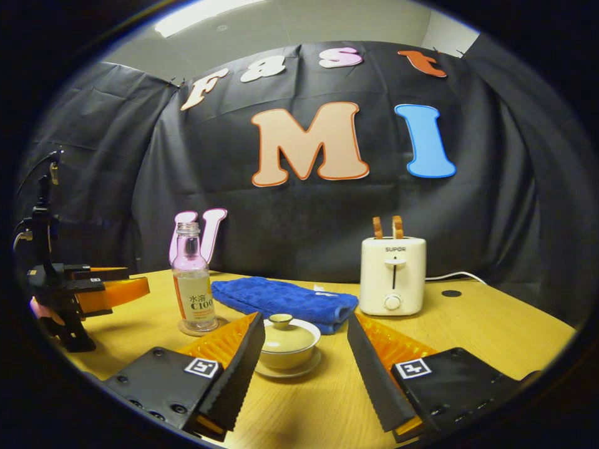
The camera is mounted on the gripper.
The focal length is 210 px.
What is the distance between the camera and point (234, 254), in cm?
About 78 centimeters
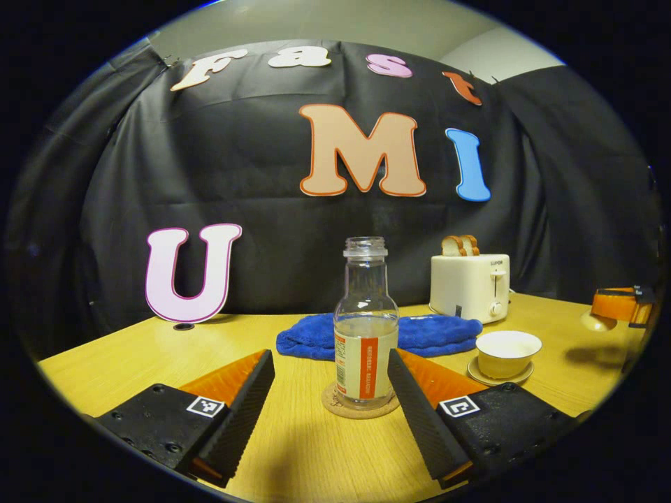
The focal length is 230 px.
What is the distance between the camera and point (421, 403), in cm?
About 7 centimeters
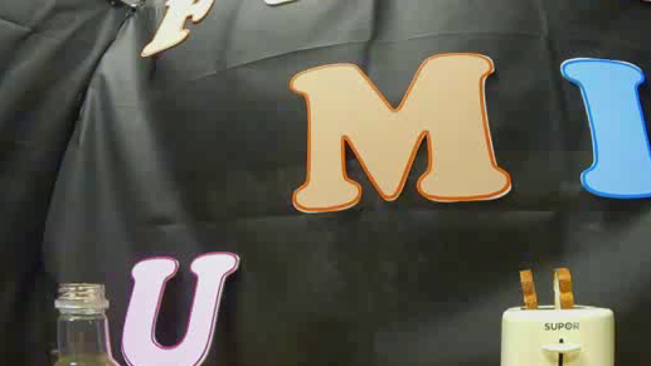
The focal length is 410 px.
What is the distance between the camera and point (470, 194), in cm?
About 66 centimeters
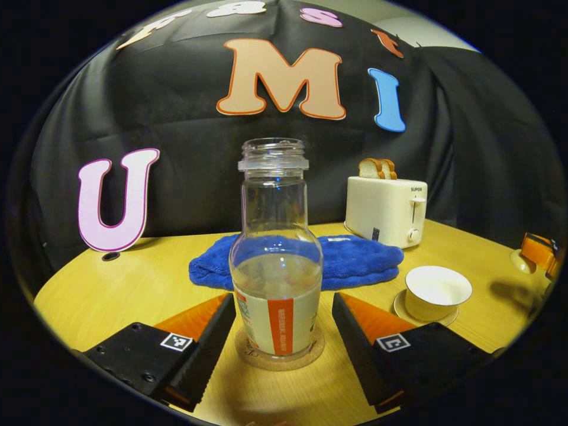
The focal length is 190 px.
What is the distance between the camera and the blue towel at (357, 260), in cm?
About 26 centimeters
